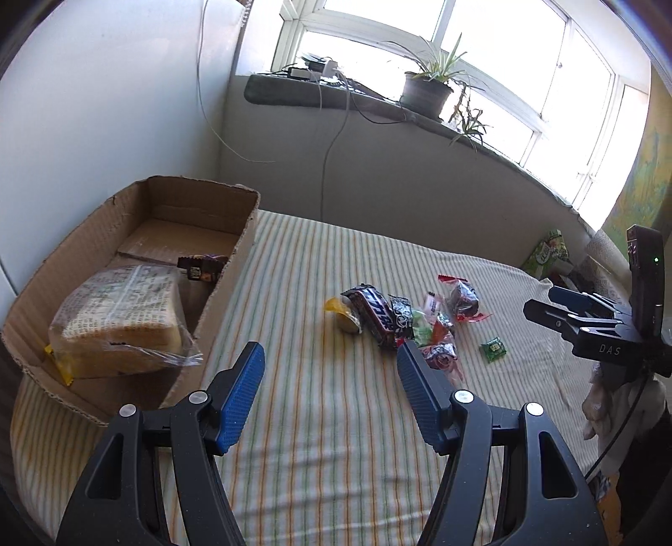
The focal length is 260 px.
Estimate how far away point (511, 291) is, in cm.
37.5
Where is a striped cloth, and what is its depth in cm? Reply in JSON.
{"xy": [330, 461], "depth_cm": 14.5}
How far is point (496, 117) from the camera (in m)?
1.119
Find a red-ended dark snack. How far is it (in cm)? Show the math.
Position in the image: (367, 300)
Edge pixels: (365, 323), (388, 306)
Size in pixels = √((388 - 365)² + (323 - 306)²) = 29 px
Physical size ≈ 2.8 cm
Distance = focal length · physical size / size in pixels = 260 · 2.8 / 29 = 25.1 cm
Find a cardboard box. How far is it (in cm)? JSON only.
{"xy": [164, 219], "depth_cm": 28.0}
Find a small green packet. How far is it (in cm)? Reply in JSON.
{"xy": [493, 349], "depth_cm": 26.1}
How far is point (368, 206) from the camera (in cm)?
70.9
